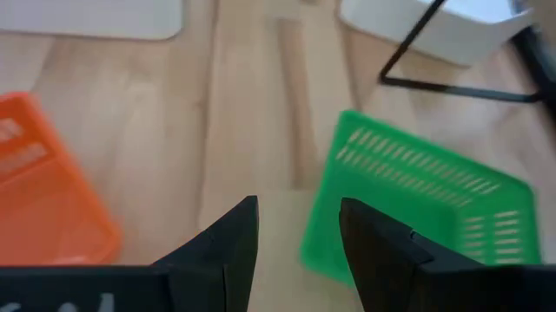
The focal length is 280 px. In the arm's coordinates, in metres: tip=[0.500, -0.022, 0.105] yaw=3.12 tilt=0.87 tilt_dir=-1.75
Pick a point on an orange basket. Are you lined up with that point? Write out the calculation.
Orange basket: pixel (58, 230)
Where the gripper would land if it went straight down: (264, 254)
Error right in the image ≈ -0.136 m
Error up in the image ≈ 0.009 m
Image right, in the arm's axes = (cos(yaw), sin(yaw)) = (cos(3.12), sin(3.12)) = (-1.000, 0.022)
Image up, in the arm's axes = (-sin(yaw), cos(yaw)) = (-0.022, -1.000)
Move = error right × image right + error up × image up = -0.136 × (-1.000, 0.022) + 0.009 × (-0.022, -1.000) = (0.136, -0.012) m
Goal = tip + move = (0.500, -0.022) + (0.136, -0.012) = (0.636, -0.034) m
Distance to move = √(0.136² + (-0.012)²) = 0.137 m
Lined up (within 0.02 m)? 0.137 ≥ 0.02, so no
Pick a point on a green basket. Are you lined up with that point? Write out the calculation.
Green basket: pixel (464, 204)
Where the gripper would land if it went straight down: (264, 254)
Error right in the image ≈ 0.163 m
Error up in the image ≈ 0.042 m
Image right, in the arm's axes = (cos(yaw), sin(yaw)) = (cos(3.12), sin(3.12)) = (-1.000, 0.022)
Image up, in the arm's axes = (-sin(yaw), cos(yaw)) = (-0.022, -1.000)
Move = error right × image right + error up × image up = 0.163 × (-1.000, 0.022) + 0.042 × (-0.022, -1.000) = (-0.164, -0.038) m
Goal = tip + move = (0.500, -0.022) + (-0.164, -0.038) = (0.336, -0.060) m
Distance to move = √((-0.164)² + (-0.038)²) = 0.168 m
Lined up (within 0.02 m)? 0.168 ≥ 0.02, so no
